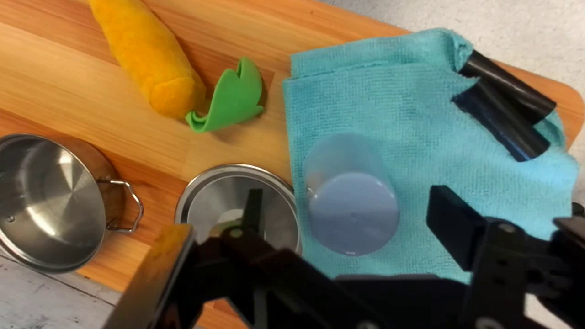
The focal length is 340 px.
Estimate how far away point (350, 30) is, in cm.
20.4
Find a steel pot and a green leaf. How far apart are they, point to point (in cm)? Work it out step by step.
Steel pot: pixel (50, 196), depth ≈ 25.4 cm
Green leaf: pixel (235, 98), depth ≈ 18.7 cm
Difference in the image plane ≈ 16.3 cm
Depth difference = 25.4 - 18.7 = 6.7 cm
Distance = sqrt(difference in the image plane^2 + depth difference^2) = sqrt(16.3^2 + 6.7^2) = 17.6 cm
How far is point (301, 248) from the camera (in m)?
0.23
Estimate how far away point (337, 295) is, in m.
0.08
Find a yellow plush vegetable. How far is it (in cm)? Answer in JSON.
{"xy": [151, 63], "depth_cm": 18.0}
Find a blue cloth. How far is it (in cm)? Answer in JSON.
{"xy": [421, 118], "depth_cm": 19.3}
